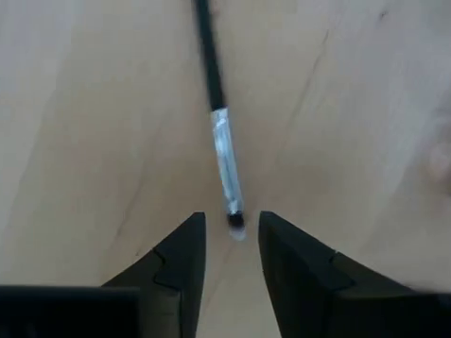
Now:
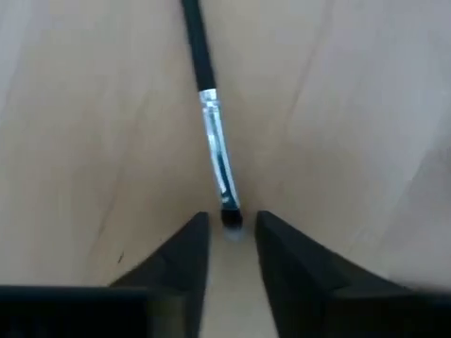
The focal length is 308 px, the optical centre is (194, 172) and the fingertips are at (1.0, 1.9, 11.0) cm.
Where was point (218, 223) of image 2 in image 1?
[223, 224]
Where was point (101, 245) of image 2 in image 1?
[118, 246]
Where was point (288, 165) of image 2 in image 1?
[287, 175]
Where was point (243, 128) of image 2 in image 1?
[249, 142]
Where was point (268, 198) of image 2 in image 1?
[269, 203]
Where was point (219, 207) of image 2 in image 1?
[225, 211]
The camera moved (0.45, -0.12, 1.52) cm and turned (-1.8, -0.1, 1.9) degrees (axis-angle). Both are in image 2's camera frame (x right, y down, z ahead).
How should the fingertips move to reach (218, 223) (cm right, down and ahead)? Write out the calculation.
Match in image 1: (223, 224)
Lens distortion: small
Without the rotation = (223, 224) rotated by (1.8, 0.1, -1.9) degrees = (225, 213)
Shift in y = 213 - 223 = -10 px
Pixels from centre = 213 - 172 = 41 px
Depth = (focal length * move down - pixels from centre * move ahead) / shift = (308 * (-0.12) - 41 * 1.52) / (-10) = (-36.96 - 62.32) / (-10) = -99.28 / (-10) = 9.9 cm
Right of the camera = (x - centre x) * depth / focal length = (218 - 194) * 9.9 / 308 = 0.8 cm
Down from the camera = (y - centre y) * depth / focal length = (223 - 172) * 9.9 / 308 = 1.6 cm
Offset = (right, down, depth) - fingertips = (0.8, 1.6, 9.9) - (1.0, 1.9, 11.0) = (-0.2, -0.3, -1.1) cm
Would closing now pinch that exact spot? yes
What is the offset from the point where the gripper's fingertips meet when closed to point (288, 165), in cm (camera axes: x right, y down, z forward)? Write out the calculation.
Match in image 1: (287, 175)
Lens distortion: small
Without the rotation = (287, 175) rotated by (1.8, 0.1, -1.9) degrees = (288, 162)
Shift in y = 162 - 165 = -3 px, too small to triangulate
Depth ~ 10.2 cm
Right of the camera = (x - centre x) * depth / focal length = (288 - 194) * 10.2 / 308 = 3.1 cm
Down from the camera = (y - centre y) * depth / focal length = (165 - 172) * 10.2 / 308 = -0.2 cm
Offset = (right, down, depth) - fingertips = (3.1, -0.2, 10.2) - (1.0, 1.9, 11.0) = (2.1, -2.1, -0.8) cm
Would closing now pinch that exact spot? no
